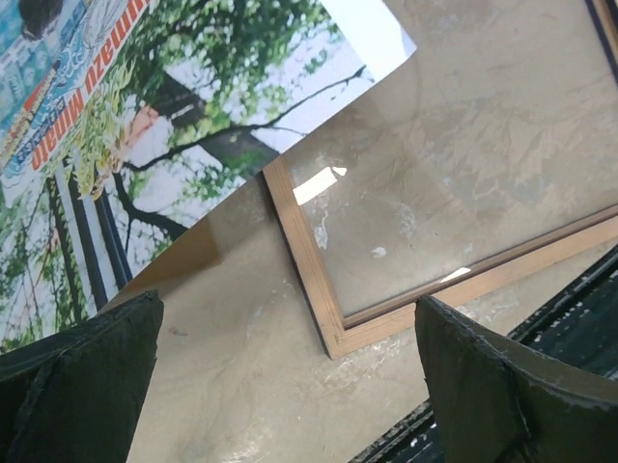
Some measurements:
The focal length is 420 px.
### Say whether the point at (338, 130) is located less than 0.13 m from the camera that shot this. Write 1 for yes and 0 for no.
0

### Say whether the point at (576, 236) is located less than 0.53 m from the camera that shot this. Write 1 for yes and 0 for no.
1

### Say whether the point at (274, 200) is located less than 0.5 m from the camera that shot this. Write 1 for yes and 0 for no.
1

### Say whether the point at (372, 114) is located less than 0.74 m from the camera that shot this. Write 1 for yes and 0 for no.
1

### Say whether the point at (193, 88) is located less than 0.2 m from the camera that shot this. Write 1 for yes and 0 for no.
1

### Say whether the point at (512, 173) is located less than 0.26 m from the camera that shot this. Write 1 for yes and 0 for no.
0

